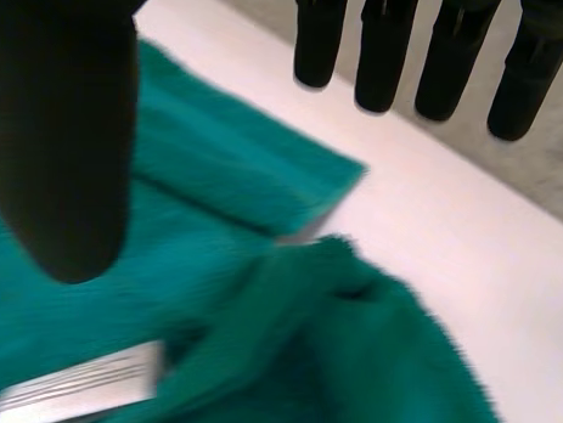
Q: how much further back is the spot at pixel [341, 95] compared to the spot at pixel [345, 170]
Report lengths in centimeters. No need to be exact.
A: 17 centimetres
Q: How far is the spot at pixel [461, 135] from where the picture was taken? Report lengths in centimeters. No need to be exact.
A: 61 centimetres
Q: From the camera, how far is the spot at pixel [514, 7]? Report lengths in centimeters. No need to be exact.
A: 54 centimetres
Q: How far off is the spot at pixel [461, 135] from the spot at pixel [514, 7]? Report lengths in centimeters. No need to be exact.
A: 16 centimetres
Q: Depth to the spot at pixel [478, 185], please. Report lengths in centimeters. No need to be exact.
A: 55 centimetres
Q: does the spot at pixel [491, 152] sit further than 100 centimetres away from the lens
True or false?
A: false
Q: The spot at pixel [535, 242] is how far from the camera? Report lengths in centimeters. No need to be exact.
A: 48 centimetres
